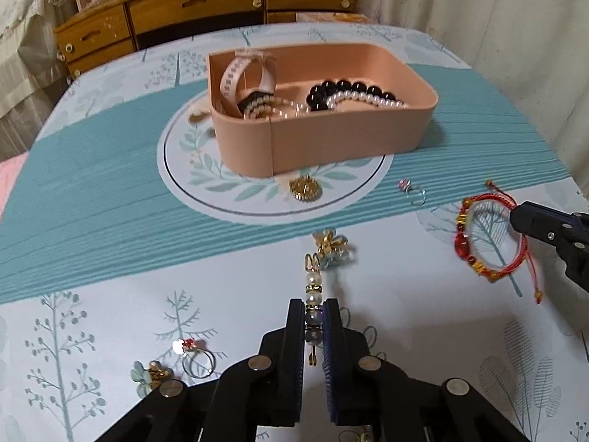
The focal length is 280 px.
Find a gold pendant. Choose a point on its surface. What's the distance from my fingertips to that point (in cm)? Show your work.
Where the fingertips would meet: pixel (307, 311), depth ≈ 13.1 cm
Gold pendant: pixel (304, 188), depth ≈ 18.6 cm
Forward = object depth - fingertip depth = 18.6 - 13.1 = 5.5 cm
Right of the fingertips ≈ -0.2 cm
Down from the fingertips ≈ -6.7 cm
Straight-line distance = sqrt(forward^2 + right^2 + down^2) = sqrt(5.5^2 + (-0.2)^2 + (-6.7)^2) = 8.7 cm
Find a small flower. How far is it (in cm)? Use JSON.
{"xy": [150, 374], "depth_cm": 12.0}
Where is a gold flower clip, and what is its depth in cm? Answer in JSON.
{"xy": [333, 244], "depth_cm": 15.6}
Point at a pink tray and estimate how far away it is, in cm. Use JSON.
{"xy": [333, 140], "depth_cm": 18.5}
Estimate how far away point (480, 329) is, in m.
0.145
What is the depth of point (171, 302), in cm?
14.8
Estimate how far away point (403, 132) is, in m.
0.197
